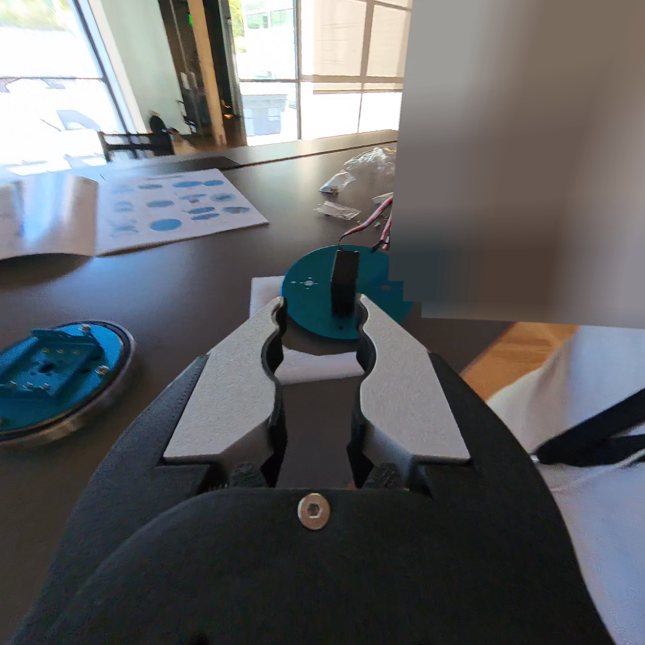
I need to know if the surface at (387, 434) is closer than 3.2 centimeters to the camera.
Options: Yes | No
No
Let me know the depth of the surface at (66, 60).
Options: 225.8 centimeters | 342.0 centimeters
225.8 centimeters
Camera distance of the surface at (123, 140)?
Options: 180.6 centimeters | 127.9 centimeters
180.6 centimeters
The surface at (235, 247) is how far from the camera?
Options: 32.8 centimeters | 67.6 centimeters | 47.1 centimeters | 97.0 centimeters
32.8 centimeters
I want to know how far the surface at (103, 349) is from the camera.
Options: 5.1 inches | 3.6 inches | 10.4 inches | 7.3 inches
7.3 inches
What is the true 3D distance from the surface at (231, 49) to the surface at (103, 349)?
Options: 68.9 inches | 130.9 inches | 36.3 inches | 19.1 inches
130.9 inches
